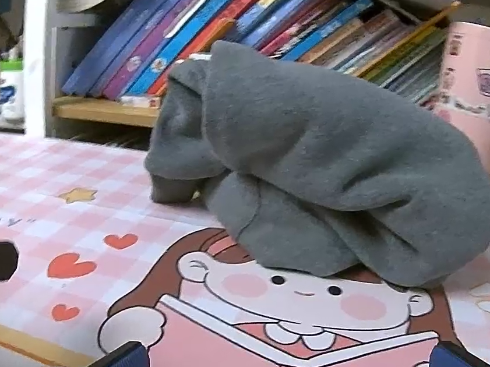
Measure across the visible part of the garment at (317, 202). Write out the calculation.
Actual size ≈ 13.0 cm
Edge pixels: (298, 272), (353, 77)
Size in pixels = √((353 - 298)² + (272 - 77)²) = 203 px
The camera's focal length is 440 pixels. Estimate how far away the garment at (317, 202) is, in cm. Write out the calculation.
Depth = focal length × actual size / size in pixels = 440 × 13.0 / 203 = 28.2 cm
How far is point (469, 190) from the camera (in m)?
0.252
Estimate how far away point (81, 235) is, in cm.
29.5
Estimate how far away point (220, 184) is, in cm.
33.0
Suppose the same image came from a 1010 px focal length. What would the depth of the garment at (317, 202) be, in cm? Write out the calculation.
Depth = focal length × actual size / size in pixels = 1010 × 13.0 / 203 = 64.7 cm
